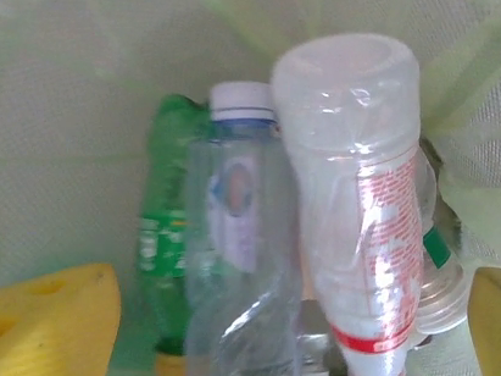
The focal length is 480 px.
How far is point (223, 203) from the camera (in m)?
0.22
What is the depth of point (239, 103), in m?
0.23
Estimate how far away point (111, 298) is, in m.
0.09
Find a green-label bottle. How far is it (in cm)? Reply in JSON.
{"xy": [162, 226], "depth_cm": 25.3}
